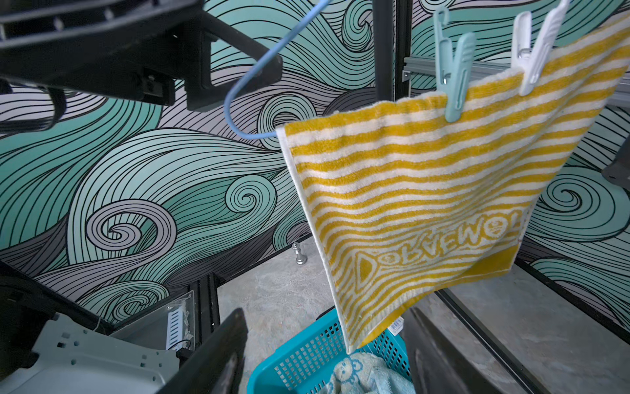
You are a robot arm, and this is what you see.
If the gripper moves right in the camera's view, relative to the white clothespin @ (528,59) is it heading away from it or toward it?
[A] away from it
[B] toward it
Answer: B
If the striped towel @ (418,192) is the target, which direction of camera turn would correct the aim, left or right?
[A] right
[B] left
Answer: A
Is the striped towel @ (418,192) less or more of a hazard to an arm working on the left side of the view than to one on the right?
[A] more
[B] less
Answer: B
